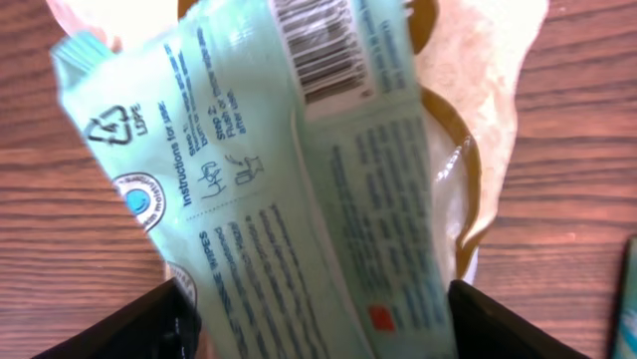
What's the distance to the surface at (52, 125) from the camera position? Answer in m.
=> 0.130 metres
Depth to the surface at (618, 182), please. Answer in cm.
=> 11.7 centimetres
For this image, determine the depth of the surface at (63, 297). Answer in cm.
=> 14.7 centimetres
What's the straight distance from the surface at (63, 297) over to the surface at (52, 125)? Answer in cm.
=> 7.9 centimetres
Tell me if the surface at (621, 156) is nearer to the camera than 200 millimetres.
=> Yep
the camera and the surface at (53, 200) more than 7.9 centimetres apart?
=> Yep
